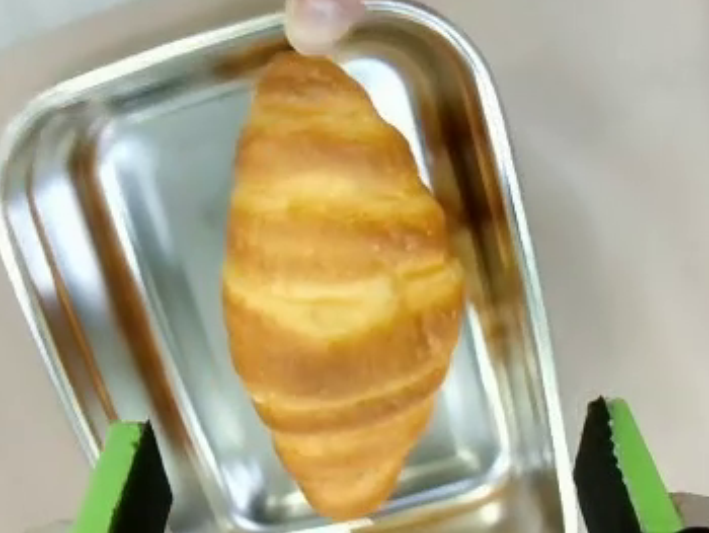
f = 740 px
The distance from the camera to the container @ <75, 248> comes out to 8 in.
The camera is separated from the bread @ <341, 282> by 7 in.
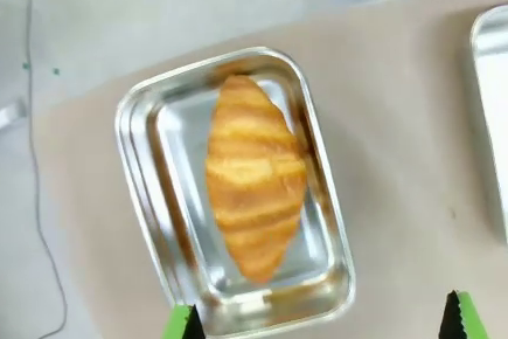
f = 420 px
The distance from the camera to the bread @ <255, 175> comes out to 11 in.
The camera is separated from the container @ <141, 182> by 11 in.
